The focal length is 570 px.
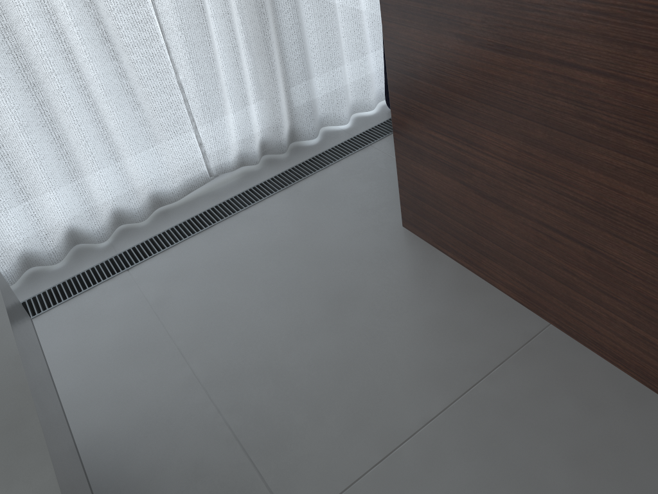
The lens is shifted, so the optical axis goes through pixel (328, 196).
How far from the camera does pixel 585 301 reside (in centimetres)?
133

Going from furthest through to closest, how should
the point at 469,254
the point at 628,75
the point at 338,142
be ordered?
the point at 338,142
the point at 469,254
the point at 628,75

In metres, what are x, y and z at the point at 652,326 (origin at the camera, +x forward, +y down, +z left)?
(1.19, 0.27, -0.68)

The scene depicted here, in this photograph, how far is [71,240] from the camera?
6.69 feet

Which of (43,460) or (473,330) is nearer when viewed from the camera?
(43,460)

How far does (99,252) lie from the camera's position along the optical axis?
2023 mm

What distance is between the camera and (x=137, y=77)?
192 centimetres

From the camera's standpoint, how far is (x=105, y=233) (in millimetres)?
2044

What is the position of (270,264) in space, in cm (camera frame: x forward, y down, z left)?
(183, 22, 19)

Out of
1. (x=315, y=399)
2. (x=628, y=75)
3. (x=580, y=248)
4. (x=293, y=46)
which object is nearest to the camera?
(x=628, y=75)

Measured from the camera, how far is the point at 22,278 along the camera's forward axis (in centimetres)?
197

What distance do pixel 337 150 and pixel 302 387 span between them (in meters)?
1.14

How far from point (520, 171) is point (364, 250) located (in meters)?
0.64

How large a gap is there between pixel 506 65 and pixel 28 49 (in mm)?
1367

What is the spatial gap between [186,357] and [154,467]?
312mm

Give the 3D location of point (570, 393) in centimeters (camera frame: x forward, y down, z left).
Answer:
(130, 45, -55)

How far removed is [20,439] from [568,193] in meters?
1.10

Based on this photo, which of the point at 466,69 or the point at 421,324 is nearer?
the point at 466,69

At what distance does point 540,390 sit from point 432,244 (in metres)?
0.57

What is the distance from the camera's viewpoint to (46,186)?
1915 millimetres

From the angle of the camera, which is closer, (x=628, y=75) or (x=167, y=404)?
(x=628, y=75)

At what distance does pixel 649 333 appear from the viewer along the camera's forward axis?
121cm

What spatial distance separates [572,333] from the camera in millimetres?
1412
